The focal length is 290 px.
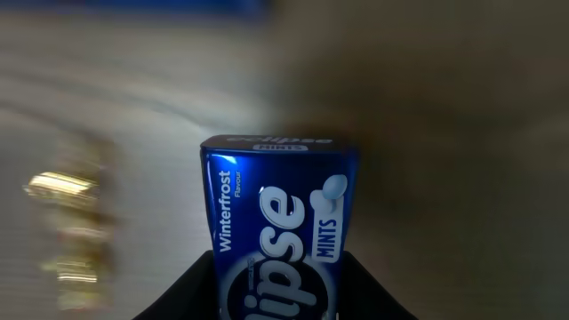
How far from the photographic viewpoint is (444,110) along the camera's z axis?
15.2 centimetres

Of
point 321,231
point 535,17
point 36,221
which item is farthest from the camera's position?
point 36,221

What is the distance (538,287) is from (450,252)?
0.186ft

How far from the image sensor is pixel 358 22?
146 mm

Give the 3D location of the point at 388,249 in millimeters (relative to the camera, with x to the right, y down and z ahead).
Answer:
(60, 49, 165)

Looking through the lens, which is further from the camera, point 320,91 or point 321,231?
point 320,91

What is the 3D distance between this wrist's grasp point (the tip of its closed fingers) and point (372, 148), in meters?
0.08

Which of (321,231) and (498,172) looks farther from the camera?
(498,172)

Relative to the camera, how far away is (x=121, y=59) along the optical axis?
15.0 cm

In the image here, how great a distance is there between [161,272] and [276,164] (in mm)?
141

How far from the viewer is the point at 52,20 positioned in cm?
14.7

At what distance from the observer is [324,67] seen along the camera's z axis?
0.15 meters

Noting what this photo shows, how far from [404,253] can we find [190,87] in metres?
0.15

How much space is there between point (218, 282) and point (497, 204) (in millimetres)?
161

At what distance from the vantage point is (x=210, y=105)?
0.15 meters

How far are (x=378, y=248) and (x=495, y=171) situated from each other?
2.99 inches

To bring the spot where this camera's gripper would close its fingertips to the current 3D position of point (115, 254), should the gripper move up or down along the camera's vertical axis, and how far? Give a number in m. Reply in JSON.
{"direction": "down", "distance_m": 0.023}

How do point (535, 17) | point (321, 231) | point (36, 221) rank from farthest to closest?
1. point (36, 221)
2. point (535, 17)
3. point (321, 231)

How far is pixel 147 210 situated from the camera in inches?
6.41

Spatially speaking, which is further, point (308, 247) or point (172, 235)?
point (172, 235)

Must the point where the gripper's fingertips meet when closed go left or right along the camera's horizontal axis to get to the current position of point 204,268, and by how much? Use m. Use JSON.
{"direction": "left", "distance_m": 0.020}

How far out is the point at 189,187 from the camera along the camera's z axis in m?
0.16

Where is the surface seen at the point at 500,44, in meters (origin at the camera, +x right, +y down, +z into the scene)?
(0.111, -0.060, 0.146)

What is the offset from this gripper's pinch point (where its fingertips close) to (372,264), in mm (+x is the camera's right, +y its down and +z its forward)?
(51, 28, 67)

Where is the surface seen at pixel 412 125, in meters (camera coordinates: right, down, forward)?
(0.068, -0.020, 0.154)

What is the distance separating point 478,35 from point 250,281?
16.0cm

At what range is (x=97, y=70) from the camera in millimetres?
151
